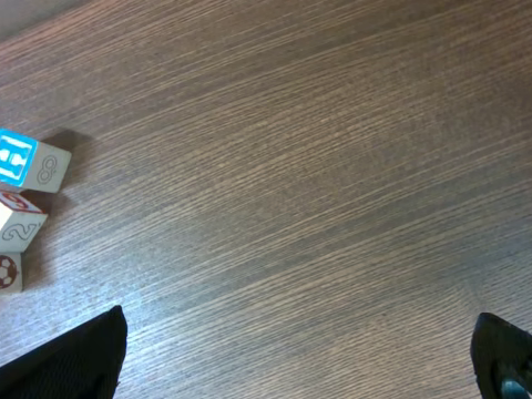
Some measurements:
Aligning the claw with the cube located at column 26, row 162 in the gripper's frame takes 16.6 cm to the left and 0.1 cm up.
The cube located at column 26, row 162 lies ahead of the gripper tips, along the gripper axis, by 13.2 cm.
